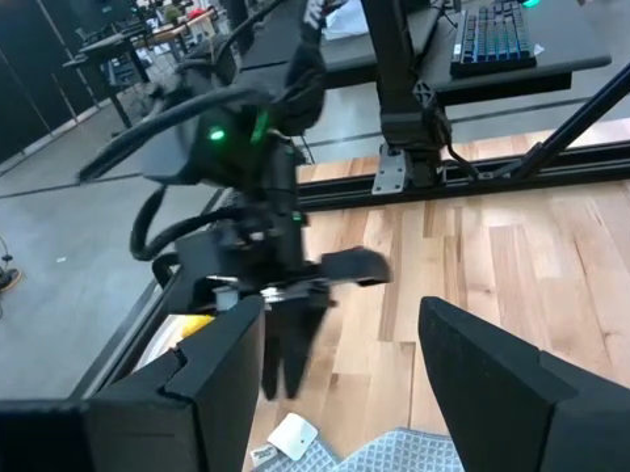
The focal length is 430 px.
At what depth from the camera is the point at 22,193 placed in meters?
3.911

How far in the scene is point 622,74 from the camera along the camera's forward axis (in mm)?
516

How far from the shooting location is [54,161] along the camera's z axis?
4.352 meters

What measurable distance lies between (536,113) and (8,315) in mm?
3199

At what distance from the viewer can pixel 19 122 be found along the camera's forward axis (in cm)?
459.9

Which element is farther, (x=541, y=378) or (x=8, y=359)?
(x=8, y=359)

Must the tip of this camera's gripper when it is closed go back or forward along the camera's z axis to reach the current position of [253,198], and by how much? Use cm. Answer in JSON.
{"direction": "forward", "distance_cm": 20.9}

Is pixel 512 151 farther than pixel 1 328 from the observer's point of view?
No

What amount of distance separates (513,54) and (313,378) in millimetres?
725

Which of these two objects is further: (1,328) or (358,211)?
(1,328)

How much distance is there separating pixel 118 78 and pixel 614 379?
4732 mm

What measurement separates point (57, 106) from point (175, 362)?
5839mm

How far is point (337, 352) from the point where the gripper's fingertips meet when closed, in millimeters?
387

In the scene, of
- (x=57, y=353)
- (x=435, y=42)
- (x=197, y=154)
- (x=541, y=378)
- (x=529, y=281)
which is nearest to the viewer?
(x=541, y=378)

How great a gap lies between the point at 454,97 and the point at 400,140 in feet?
1.081

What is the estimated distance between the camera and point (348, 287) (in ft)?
1.837

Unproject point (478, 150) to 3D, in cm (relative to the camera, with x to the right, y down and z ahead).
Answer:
(28.0, -14.8, 73.7)

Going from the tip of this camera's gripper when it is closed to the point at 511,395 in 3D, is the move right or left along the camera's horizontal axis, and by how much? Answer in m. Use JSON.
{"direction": "right", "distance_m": 0.024}

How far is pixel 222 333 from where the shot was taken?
8.2 centimetres

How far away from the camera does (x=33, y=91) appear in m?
4.632

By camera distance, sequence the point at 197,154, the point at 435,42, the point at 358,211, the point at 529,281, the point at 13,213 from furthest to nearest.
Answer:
the point at 13,213, the point at 435,42, the point at 358,211, the point at 529,281, the point at 197,154

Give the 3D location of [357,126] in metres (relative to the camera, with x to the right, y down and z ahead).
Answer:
(0.296, -0.767, 2.992)

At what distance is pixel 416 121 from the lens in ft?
1.920

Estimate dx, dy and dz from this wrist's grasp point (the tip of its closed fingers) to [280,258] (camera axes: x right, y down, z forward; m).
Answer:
(-0.032, -0.004, 0.195)

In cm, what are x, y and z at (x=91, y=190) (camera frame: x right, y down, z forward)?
(-187.5, -37.9, 349.7)

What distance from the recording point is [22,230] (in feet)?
10.567

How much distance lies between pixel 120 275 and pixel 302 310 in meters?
2.303
